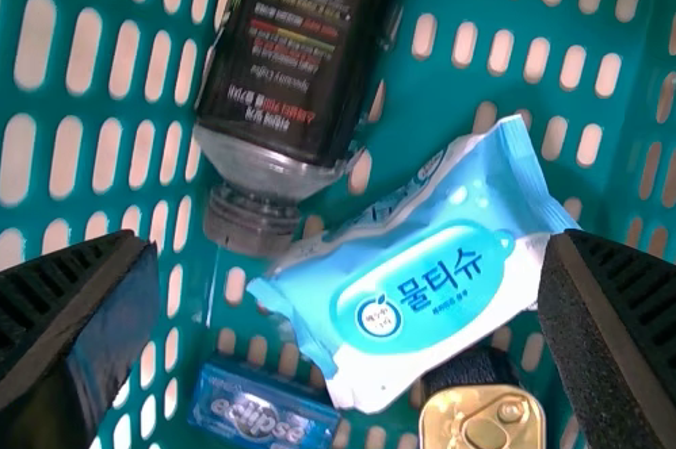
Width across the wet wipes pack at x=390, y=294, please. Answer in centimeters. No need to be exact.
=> 8
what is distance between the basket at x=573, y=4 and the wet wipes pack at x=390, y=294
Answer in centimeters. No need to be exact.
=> 16
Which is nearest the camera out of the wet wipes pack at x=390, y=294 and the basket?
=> wet wipes pack
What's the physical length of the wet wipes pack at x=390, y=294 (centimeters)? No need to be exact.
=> 14
